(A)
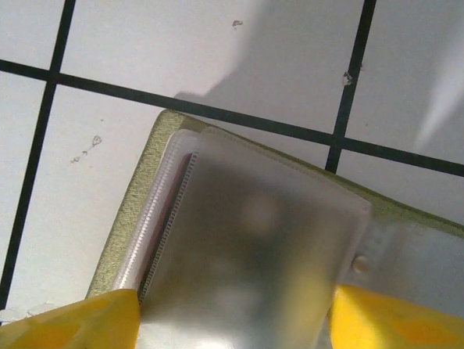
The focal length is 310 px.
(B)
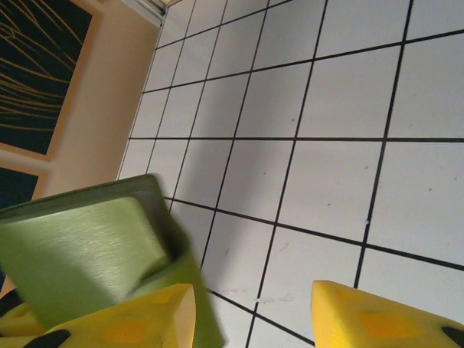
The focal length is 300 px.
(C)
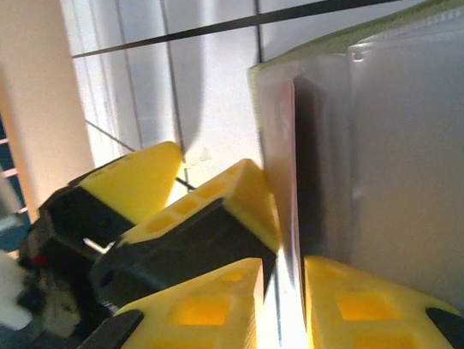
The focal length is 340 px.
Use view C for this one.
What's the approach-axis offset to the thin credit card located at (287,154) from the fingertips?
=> 4.2 cm
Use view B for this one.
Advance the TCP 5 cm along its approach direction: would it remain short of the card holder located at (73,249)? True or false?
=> false
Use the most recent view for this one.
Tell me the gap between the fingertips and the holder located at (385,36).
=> 7.1 cm
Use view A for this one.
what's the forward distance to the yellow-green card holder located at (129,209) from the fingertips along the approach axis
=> 2.3 cm
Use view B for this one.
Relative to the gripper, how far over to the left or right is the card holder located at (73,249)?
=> left 6.4 cm
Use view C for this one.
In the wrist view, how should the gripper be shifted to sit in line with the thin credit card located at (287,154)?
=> right 0.3 cm, up 1.6 cm
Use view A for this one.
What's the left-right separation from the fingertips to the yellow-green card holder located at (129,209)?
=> left 3.5 cm
